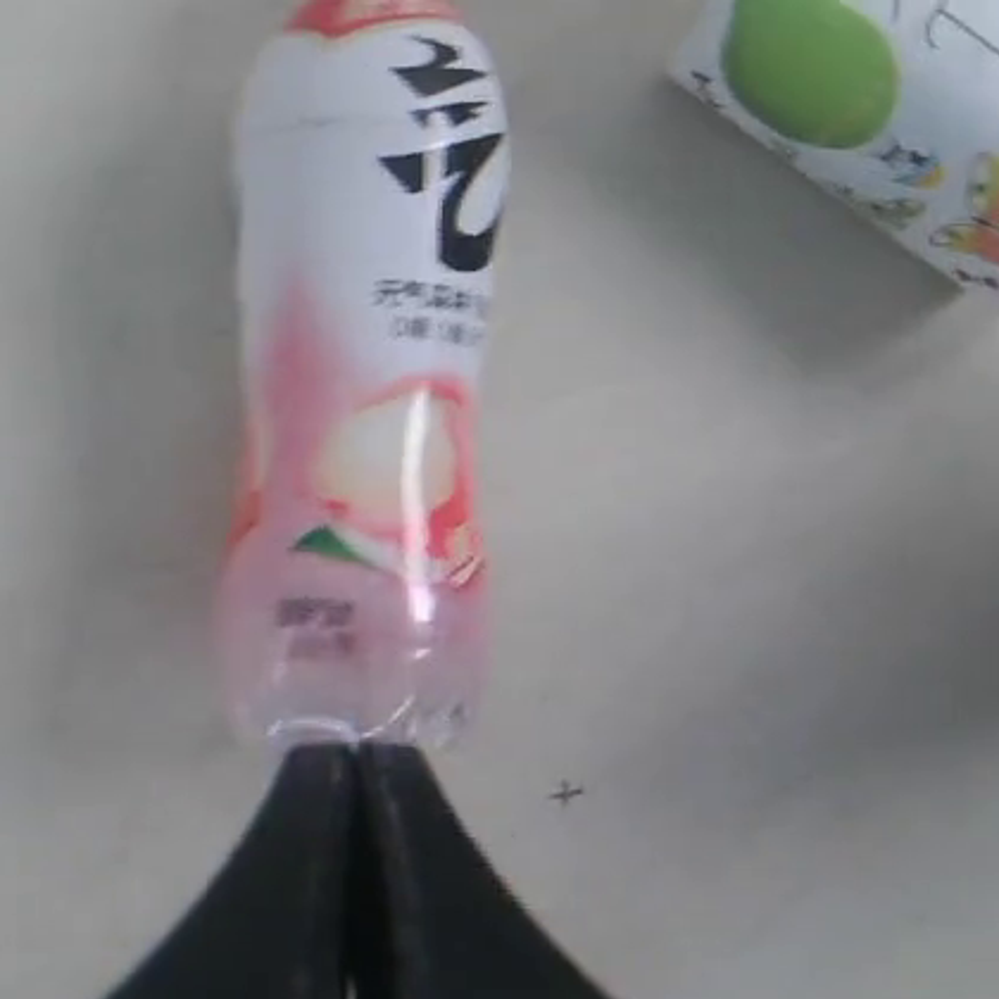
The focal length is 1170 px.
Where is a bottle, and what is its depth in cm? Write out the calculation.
Position in the image: (372, 129)
Edges: (244, 369), (480, 377)
Apparent size = sqrt((480 - 244)**2 + (377 - 369)**2) = 236 px
Real size ~ 5.5 cm
Depth = focal length * real size / apparent size = 1170 * 5.5 / 236 = 27.3 cm
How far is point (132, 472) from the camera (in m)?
0.32
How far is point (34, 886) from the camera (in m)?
0.31
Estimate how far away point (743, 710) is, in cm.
32.5
